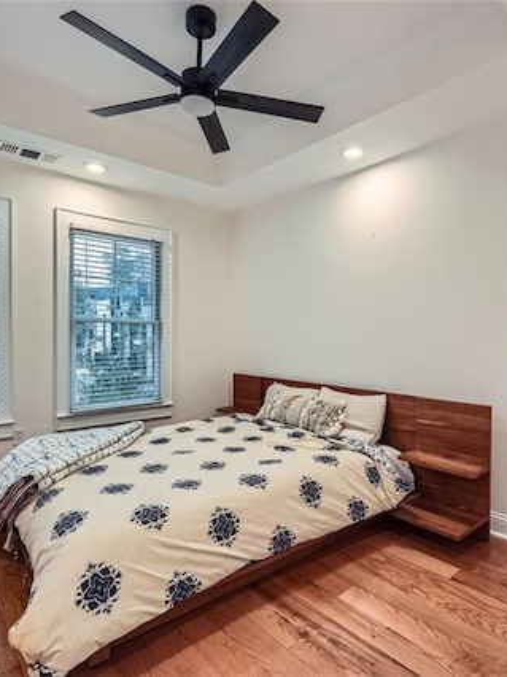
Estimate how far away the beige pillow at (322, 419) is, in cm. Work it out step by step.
Endpoints: (300, 413), (344, 422)
Real size ≈ 31.9 cm
Apparent size = √((344 - 300)² + (422 - 413)²) = 45 px
Focal length ≈ 450 px
Depth = focal length · real size / apparent size = 450 · 31.9 / 45 = 319.0 cm
